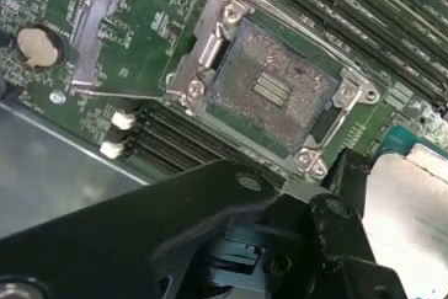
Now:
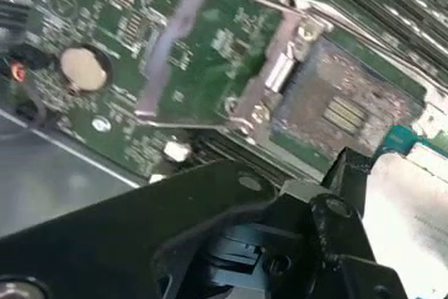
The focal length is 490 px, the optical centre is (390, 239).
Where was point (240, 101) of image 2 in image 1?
[175, 75]
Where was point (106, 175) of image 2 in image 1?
[64, 144]
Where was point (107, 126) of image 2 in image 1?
[63, 99]
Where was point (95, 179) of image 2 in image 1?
[53, 146]
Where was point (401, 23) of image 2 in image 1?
[316, 6]
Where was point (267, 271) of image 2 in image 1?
on the gripper
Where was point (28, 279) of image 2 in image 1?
on the gripper
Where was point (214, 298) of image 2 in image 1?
on the gripper
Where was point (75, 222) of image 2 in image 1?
on the gripper
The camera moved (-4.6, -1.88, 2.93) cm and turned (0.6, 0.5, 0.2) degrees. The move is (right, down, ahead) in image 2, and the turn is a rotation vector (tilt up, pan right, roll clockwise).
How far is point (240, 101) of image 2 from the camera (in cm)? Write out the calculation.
Match in image 1: (175, 75)
Lens distortion: small
Without the rotation = (175, 75) rotated by (-0.6, -0.5, -0.2) degrees = (170, 81)
Disparity in x = 170 - 240 = -70 px
Pixels from centre = 170 - 390 = -220 px
Depth = (focal length × move right - pixels from centre × move ahead) / disparity = (490 × (-4.6) - (-220) × 2.93) / (-70) = (-2254 - (-644.6)) / (-70) = -1609.4 / (-70) = 23.0 cm
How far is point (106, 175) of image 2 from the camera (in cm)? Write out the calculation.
Match in image 1: (64, 144)
Lens distortion: too large to triangulate
Depth ≈ 24.9 cm
